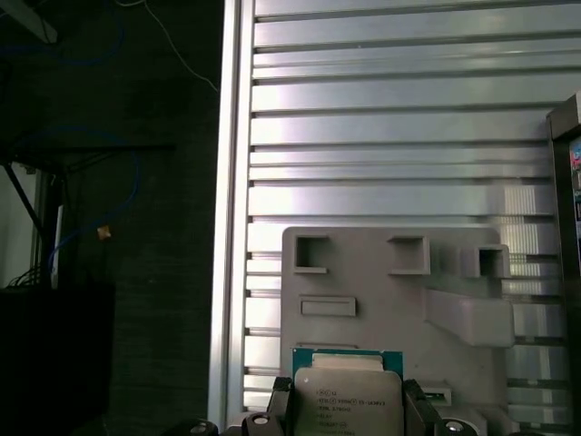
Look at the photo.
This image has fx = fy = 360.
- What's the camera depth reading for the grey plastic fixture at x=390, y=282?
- around 36.7 cm
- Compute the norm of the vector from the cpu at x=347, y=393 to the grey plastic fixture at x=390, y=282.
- around 22.4 cm
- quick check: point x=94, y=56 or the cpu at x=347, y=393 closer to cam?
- the cpu at x=347, y=393
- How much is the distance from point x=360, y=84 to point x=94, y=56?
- around 142.7 cm
